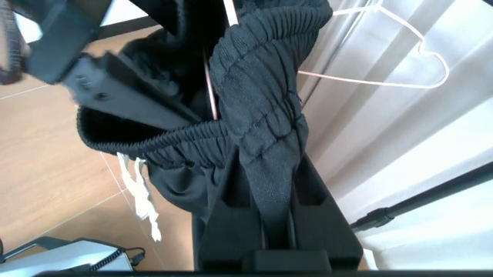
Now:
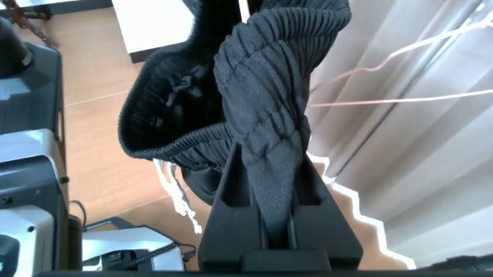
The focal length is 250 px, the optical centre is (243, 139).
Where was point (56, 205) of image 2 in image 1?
out of view
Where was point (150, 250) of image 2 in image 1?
[92, 263]
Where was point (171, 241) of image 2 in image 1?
[115, 248]
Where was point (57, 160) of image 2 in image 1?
out of view
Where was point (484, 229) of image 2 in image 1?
[392, 181]
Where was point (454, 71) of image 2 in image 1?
[361, 49]
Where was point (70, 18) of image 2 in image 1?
out of view
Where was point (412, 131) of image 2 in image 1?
[334, 105]
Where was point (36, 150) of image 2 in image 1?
out of view
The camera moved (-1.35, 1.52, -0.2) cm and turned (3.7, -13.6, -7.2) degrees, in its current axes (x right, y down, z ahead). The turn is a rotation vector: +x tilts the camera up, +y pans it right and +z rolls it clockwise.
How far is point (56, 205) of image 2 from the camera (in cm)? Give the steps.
Match in image 1: out of view, so can't triangulate
Depth: about 36.8 cm
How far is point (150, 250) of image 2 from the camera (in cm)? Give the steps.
Match in image 1: (92, 263)
Lens distortion: small
Without the rotation = (92, 263) rotated by (-3.7, 13.6, 7.2) degrees = (147, 254)
Shift in y = 254 - 250 = 4 px, too small to triangulate
Depth: about 93.0 cm
